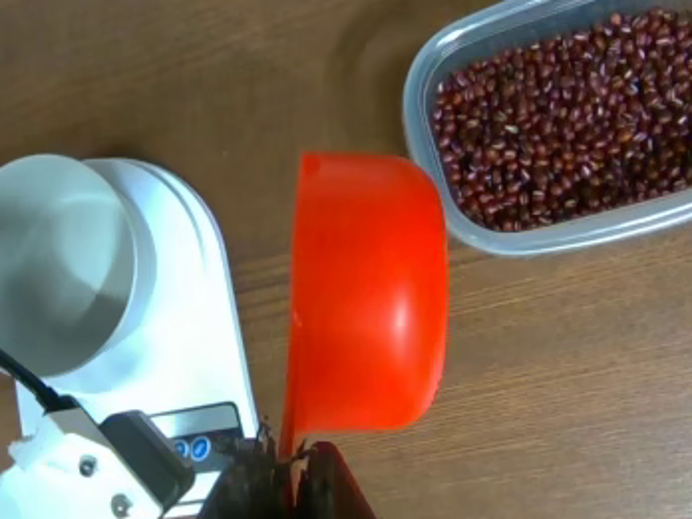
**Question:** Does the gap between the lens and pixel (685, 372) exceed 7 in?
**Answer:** Yes

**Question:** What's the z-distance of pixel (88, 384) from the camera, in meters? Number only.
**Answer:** 0.374

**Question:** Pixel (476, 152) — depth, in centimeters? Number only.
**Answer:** 32.3

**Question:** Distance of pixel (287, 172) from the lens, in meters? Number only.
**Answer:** 0.398

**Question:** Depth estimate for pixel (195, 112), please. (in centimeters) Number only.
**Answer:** 41.3

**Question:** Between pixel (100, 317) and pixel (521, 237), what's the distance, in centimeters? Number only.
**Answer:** 23.7

